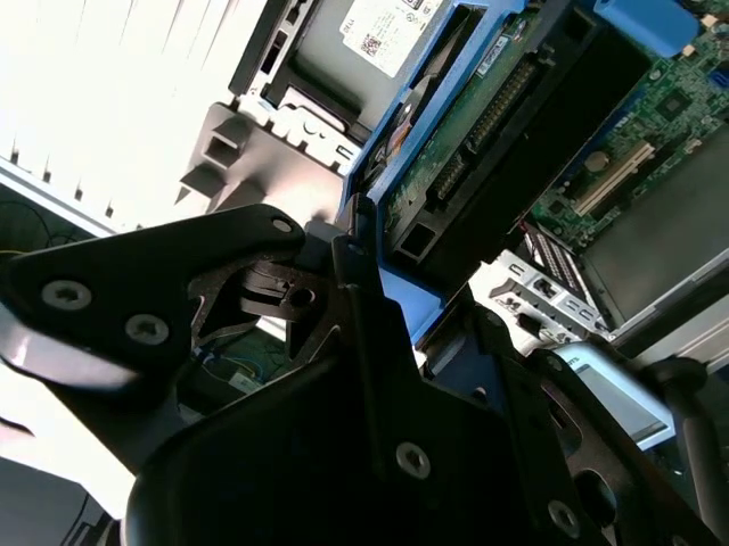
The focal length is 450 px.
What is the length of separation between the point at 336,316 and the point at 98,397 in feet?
0.15

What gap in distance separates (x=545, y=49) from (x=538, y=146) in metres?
0.02

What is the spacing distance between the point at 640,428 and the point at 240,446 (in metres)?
0.67

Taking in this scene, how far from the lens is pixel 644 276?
38.4 cm

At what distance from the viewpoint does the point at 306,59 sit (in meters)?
0.28

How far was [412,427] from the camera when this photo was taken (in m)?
0.07

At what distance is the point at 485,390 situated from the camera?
10.2 cm

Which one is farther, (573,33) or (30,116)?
(30,116)

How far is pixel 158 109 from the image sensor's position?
473 millimetres

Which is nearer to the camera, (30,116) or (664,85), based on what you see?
(664,85)

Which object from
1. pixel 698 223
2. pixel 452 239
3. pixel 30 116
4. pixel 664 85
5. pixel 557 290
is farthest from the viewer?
pixel 30 116

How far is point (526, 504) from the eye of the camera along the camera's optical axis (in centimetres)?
7.1

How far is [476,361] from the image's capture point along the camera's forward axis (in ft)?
0.37

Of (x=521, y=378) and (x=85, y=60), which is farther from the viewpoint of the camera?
(x=85, y=60)

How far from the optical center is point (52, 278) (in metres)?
0.07

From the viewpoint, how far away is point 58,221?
157.0 centimetres

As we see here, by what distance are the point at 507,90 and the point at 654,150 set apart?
39.4cm

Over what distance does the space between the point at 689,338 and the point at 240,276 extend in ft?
2.03

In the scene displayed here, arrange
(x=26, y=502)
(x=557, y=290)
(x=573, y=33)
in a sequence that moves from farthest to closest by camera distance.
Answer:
(x=26, y=502), (x=557, y=290), (x=573, y=33)

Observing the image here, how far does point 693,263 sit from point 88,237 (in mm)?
1759

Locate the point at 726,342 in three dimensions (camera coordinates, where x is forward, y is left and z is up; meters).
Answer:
(0.541, -0.441, -0.088)

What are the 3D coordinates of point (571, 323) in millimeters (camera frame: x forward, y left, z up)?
(394, -183, -46)

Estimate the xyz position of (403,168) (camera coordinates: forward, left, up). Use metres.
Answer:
(0.153, -0.014, 0.035)
